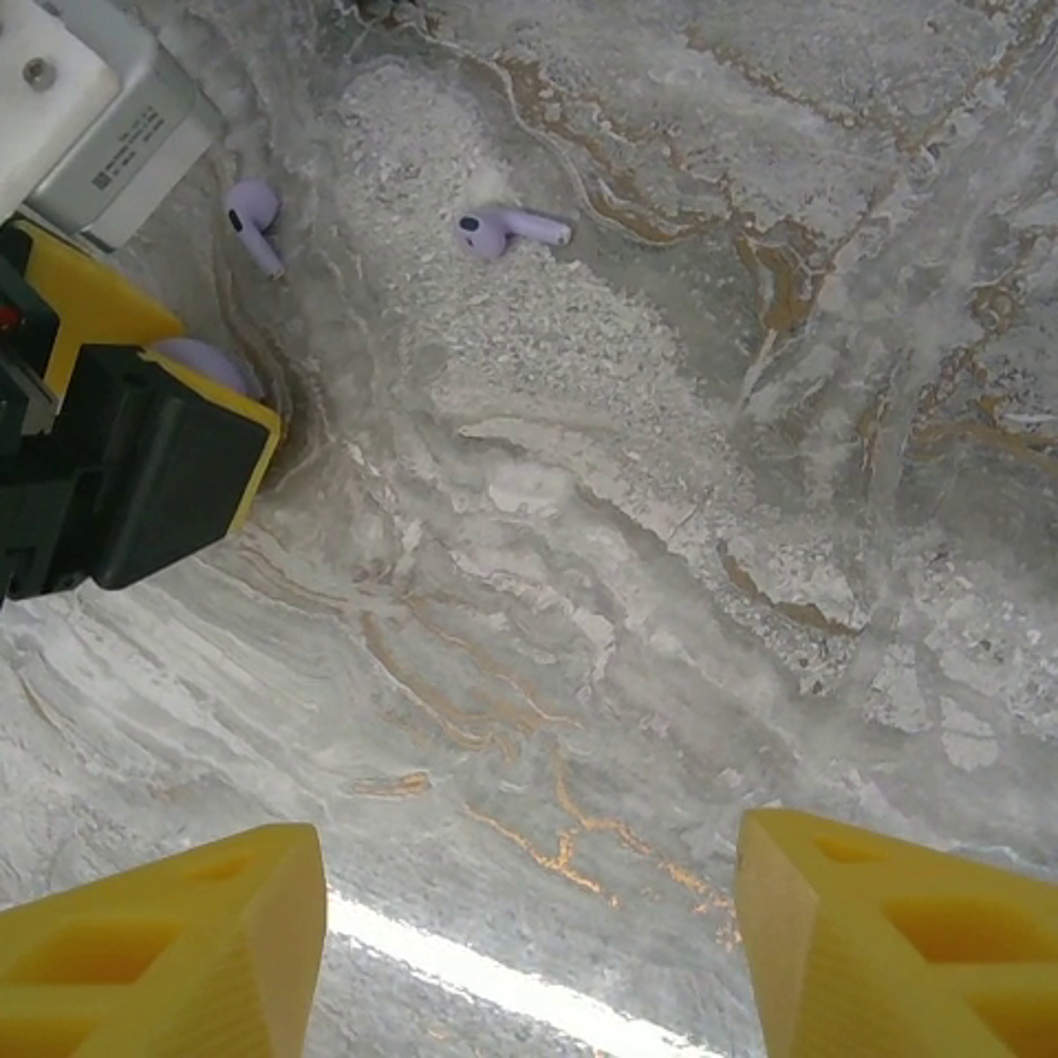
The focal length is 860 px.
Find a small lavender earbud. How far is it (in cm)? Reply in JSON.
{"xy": [483, 230], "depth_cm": 23.8}
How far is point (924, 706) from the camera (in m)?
0.200
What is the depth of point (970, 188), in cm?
20.9
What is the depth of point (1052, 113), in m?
0.205
